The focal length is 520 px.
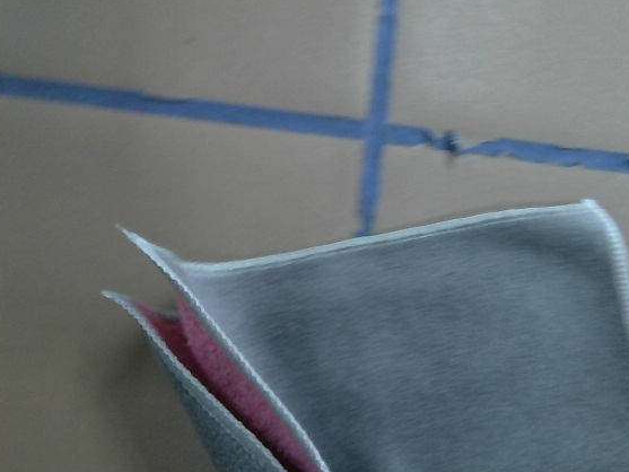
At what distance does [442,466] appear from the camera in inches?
9.01

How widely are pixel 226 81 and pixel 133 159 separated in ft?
0.19

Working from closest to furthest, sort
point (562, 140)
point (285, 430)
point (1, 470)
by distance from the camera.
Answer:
point (285, 430)
point (1, 470)
point (562, 140)

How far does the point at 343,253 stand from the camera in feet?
0.80

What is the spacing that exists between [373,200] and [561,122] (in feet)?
0.34

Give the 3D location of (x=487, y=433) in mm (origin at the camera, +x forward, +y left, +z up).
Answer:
(233, -77, -88)

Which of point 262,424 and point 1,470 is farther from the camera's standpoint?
point 1,470

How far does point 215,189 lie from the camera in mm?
244

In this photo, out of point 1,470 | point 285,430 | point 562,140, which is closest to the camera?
point 285,430

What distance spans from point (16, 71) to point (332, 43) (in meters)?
0.15

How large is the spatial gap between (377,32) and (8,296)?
214 mm

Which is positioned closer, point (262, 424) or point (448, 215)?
point (262, 424)

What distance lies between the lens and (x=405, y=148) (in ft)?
0.84

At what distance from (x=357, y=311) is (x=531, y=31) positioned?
16.7 centimetres

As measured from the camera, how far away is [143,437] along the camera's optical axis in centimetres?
22.5

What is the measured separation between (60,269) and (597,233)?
25.1 cm

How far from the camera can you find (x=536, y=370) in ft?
0.79

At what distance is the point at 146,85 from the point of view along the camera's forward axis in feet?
0.82

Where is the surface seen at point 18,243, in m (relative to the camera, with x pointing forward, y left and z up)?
(0.234, 0.135, -0.003)

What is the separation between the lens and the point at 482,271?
0.25m

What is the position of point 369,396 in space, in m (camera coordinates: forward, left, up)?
(0.232, -0.025, -0.072)

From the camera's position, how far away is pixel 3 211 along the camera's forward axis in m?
0.24

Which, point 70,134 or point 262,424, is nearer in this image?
point 262,424
